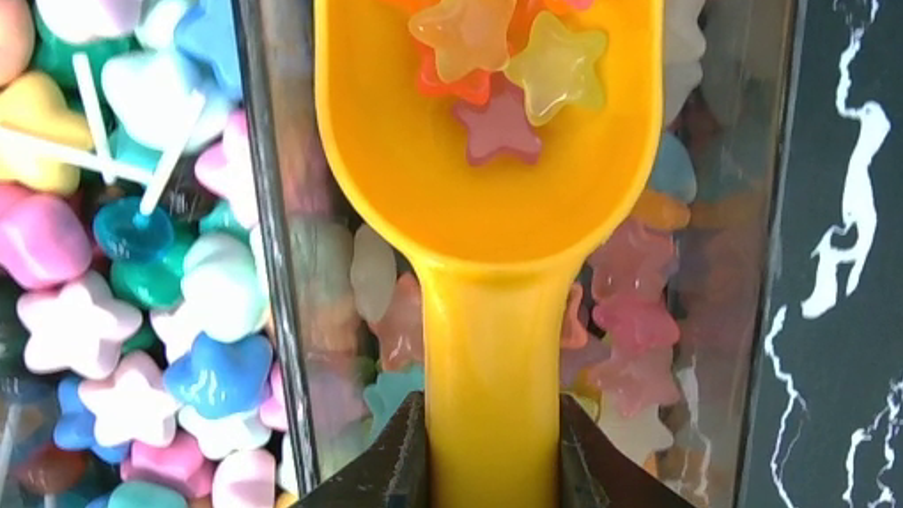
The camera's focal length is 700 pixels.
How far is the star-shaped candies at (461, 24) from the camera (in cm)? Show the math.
Real size ~ 1.3 cm
Edge pixels: (436, 5), (507, 60)
Apparent size = sqrt((507 - 436)**2 + (60 - 5)**2) = 90 px
Distance = focal length * real size / apparent size = 700 * 1.3 / 90 = 10.1 cm
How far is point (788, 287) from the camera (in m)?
0.17
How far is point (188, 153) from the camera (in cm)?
14.3
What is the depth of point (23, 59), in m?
0.14
